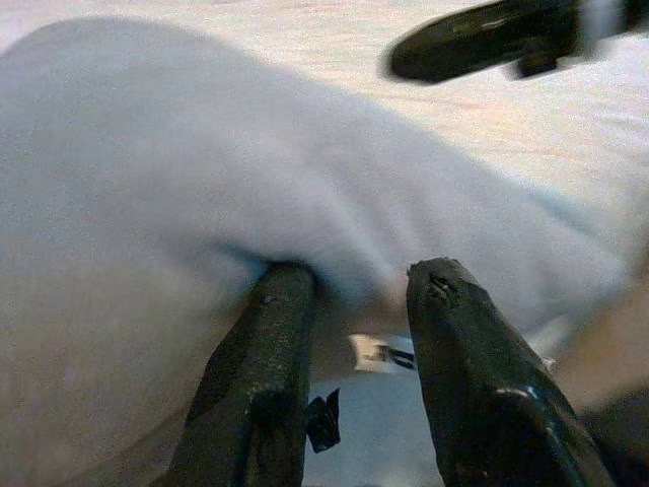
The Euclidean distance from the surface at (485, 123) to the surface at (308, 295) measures 378 millimetres.
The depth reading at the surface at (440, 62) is 226 millimetres.
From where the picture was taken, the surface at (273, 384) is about 61 millimetres away.
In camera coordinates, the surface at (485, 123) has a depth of 403 millimetres.
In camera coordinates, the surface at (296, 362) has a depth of 66 millimetres.
